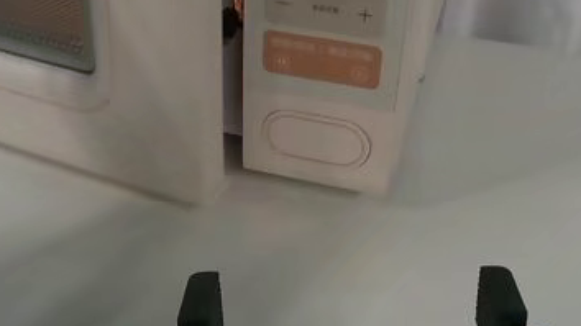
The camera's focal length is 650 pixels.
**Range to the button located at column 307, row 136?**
Roughly 33.6 centimetres.

